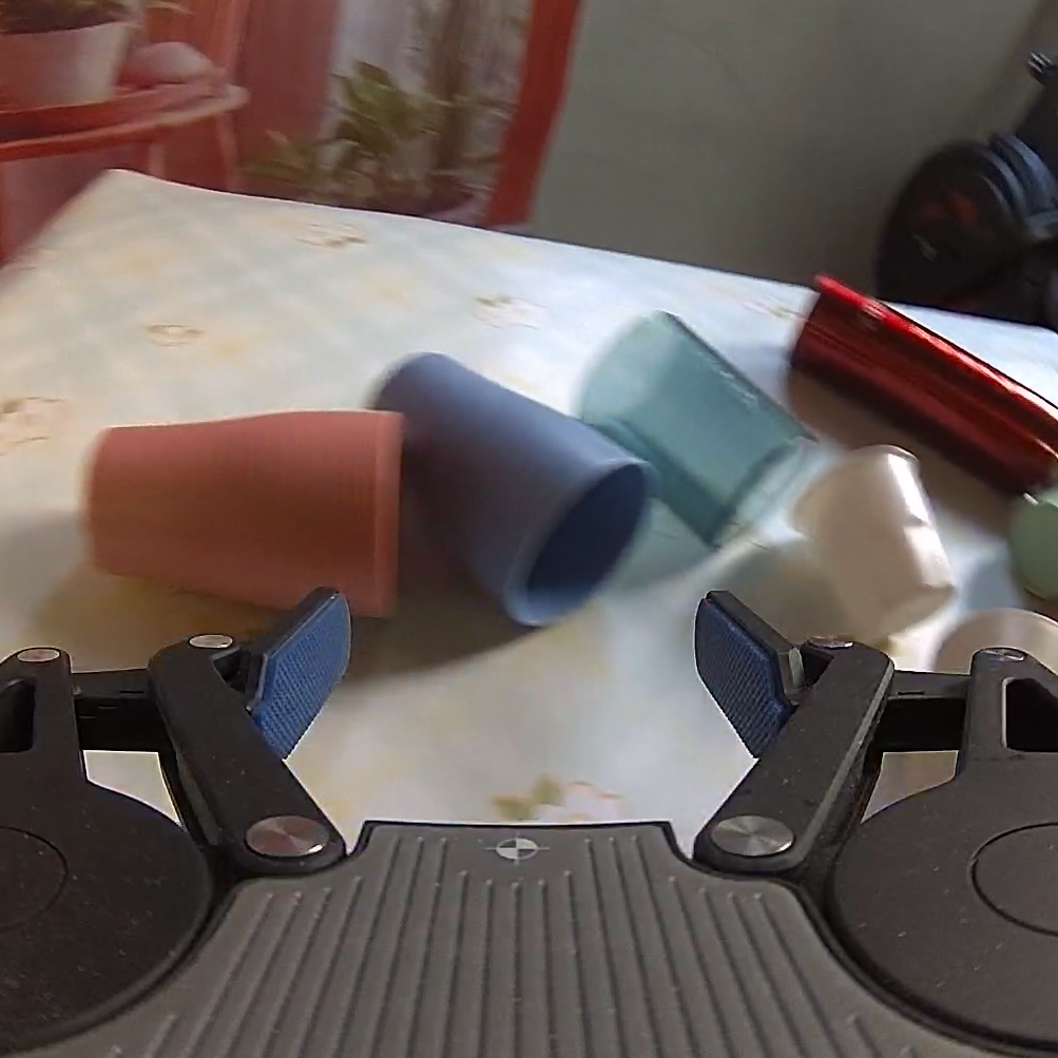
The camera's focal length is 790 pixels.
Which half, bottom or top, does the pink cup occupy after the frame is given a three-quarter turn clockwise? bottom
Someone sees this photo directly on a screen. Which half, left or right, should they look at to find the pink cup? left
